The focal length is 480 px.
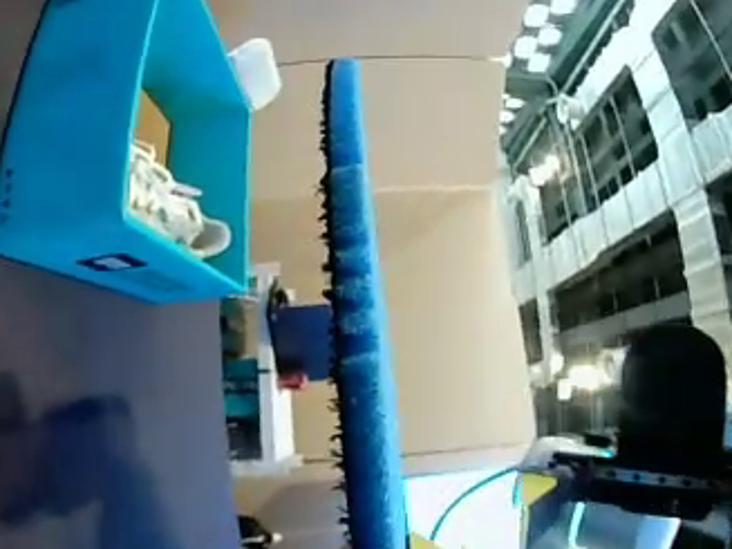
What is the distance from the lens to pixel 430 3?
6.341 feet

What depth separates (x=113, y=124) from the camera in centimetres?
30.7

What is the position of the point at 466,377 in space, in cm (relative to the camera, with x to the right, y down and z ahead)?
(51.4, 52.0, 233.8)

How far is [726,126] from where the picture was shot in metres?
3.997

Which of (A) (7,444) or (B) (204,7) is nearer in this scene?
(A) (7,444)

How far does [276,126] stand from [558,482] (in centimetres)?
258.4

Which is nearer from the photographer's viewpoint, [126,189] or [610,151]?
[126,189]

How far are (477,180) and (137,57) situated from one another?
2650 millimetres

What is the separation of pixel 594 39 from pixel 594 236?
3170 mm

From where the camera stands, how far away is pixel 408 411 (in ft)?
7.462

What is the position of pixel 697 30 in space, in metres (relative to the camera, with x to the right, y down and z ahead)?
(3.972, -3.296, 4.273)

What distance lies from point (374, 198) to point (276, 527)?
189.3 centimetres

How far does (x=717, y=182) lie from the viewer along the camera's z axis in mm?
4422

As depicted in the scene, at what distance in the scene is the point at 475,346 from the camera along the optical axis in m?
2.409

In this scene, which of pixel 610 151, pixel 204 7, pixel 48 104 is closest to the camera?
pixel 48 104

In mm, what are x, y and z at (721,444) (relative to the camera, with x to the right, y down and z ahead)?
(197, 86, 194)

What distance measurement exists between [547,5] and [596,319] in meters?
5.066

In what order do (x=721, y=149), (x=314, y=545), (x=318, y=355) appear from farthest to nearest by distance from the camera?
(x=721, y=149) → (x=314, y=545) → (x=318, y=355)

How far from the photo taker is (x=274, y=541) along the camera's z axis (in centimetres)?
175.6

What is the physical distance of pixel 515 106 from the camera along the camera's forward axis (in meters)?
7.681

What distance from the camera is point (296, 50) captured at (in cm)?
227.8

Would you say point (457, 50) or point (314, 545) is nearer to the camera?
point (314, 545)

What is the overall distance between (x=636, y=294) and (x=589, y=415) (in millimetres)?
2205
